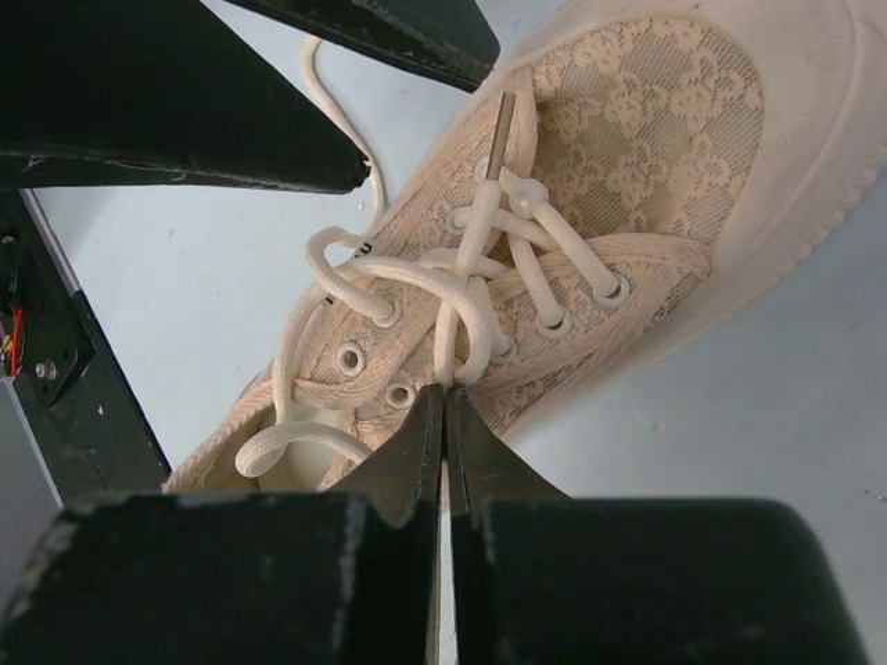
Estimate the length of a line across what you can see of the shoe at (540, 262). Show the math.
Actual size ≈ 8.3 cm
Edges: (438, 141), (628, 367)
Size in the image = √((628 - 438)² + (367 - 141)²) = 295 px
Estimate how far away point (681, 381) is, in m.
0.17
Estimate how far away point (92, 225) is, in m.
0.34
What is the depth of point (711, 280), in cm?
12.8
